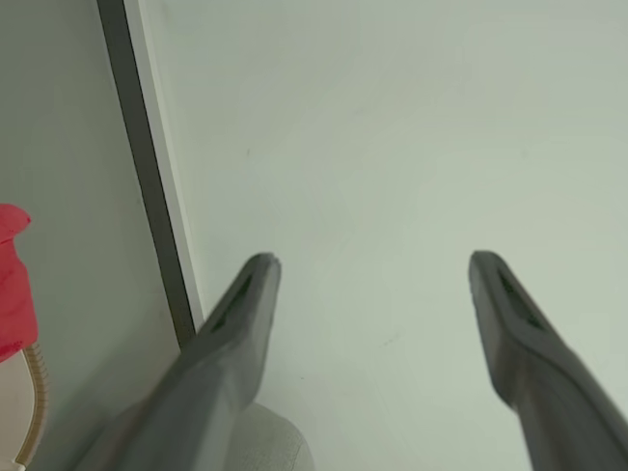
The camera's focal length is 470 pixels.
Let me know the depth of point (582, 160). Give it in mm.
roughly 632 mm
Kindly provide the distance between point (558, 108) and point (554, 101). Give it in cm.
roughly 1.1 cm
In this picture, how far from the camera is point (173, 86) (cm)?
roughly 73.0 cm
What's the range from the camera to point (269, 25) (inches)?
roughly 25.6 in
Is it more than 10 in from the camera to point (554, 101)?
yes
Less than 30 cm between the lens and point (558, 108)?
no
